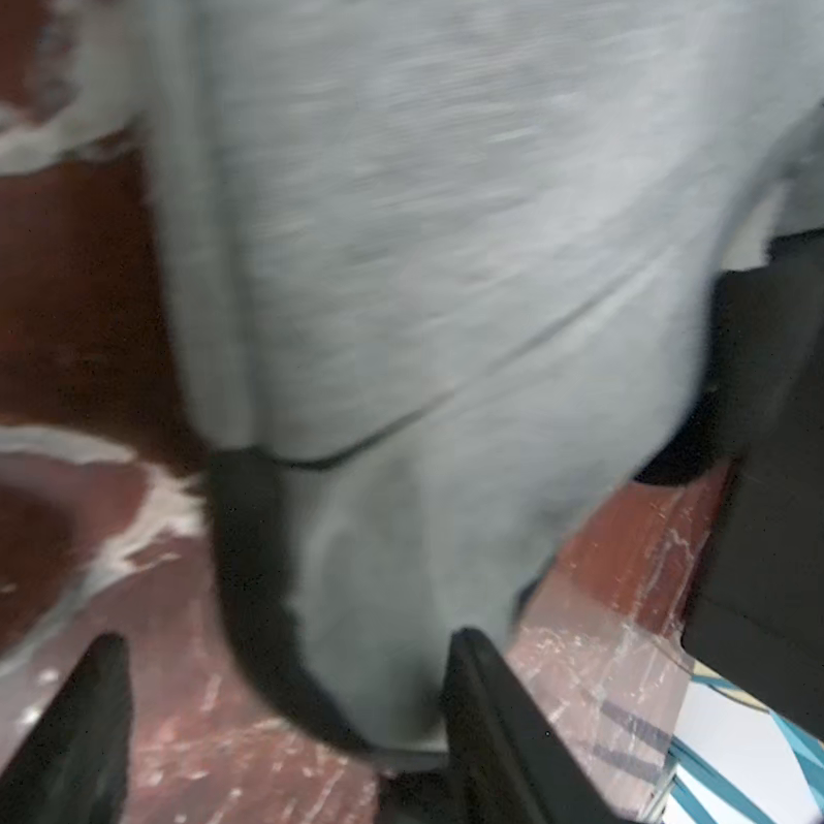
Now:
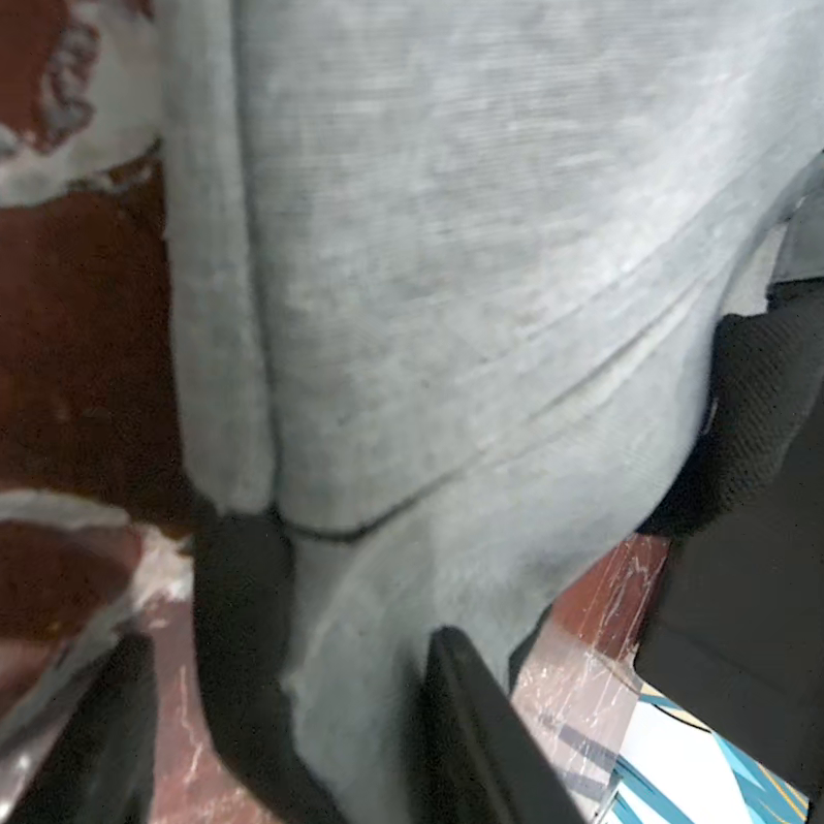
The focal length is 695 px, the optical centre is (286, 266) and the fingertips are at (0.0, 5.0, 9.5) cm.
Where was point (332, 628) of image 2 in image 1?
[324, 553]
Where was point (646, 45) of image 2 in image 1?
[570, 31]
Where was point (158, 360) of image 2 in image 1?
[149, 312]
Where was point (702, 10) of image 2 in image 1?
out of view
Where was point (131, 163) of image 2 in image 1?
[113, 136]
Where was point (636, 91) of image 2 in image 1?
[562, 72]
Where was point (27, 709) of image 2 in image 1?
[51, 625]
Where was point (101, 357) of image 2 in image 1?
[97, 309]
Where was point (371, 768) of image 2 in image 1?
[376, 689]
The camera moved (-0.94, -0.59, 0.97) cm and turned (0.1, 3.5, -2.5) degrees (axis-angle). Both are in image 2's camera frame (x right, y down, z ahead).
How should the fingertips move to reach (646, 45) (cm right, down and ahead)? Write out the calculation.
Match in image 1: (570, 31)
Lens distortion: small
Without the rotation = (570, 31) rotated by (-0.1, -3.5, 2.5) degrees = (531, 49)
Parallax in x = 531 - 646 = -115 px
Pixels from centre = 531 - 286 = 245 px
Depth = (focal length · move right - pixels from centre · move ahead) / parallax = (695 · (-0.94) - 245 · 0.97) / (-115) = (-653.3 - 237.65) / (-115) = -890.95 / (-115) = 7.7 cm
Right of the camera ≈ 4.0 cm
Down from the camera ≈ -2.3 cm
From the fingertips = (right, down, depth) - fingertips = (4.0, -2.3, 7.7) - (0.0, 5.0, 9.5) = (4.0, -7.3, -1.8) cm
Between the fingers? no
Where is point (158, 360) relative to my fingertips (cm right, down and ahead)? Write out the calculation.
Match in image 1: (149, 312)
Lens distortion: small
Without the rotation = (149, 312) rotated by (-0.1, -3.5, 2.5) degrees = (102, 307)
Parallax in x = 102 - 158 = -56 px
Pixels from centre = 102 - 286 = -184 px
Depth = (focal length · move right - pixels from centre · move ahead) / parallax = (695 · (-0.94) - (-184) · 0.97) / (-56) = (-653.3 - (-178.48)) / (-56) = -474.82 / (-56) = 8.5 cm
Right of the camera = (x - centre x) · depth / focal length = (158 - 286) · 8.5 / 695 = -1.6 cm
Down from the camera = (y - centre y) · depth / focal length = (360 - 266) · 8.5 / 695 = 1.1 cm
From the fingertips = (right, down, depth) - fingertips = (-1.6, 1.1, 8.5) - (0.0, 5.0, 9.5) = (-1.6, -3.9, -1.0) cm
Between the fingers? no
